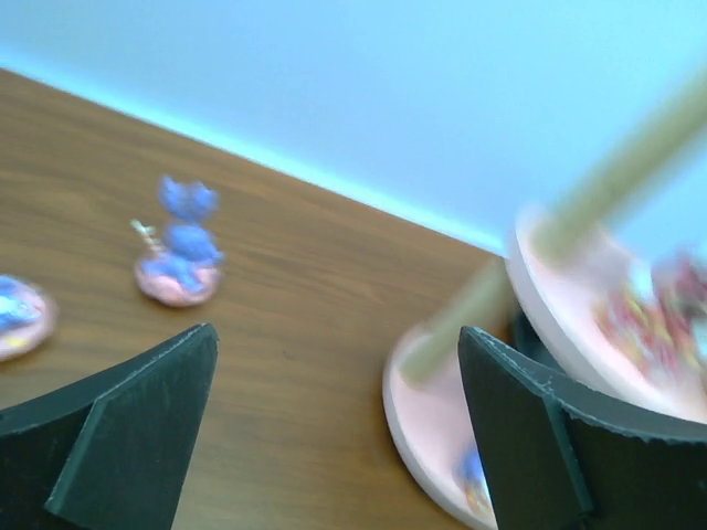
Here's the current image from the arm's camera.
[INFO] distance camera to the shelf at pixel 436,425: 35.0 cm
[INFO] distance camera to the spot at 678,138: 20.3 cm
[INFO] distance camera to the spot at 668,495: 5.3 cm
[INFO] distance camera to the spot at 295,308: 40.4 cm
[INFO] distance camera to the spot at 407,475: 34.2 cm
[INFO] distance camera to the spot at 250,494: 28.3 cm
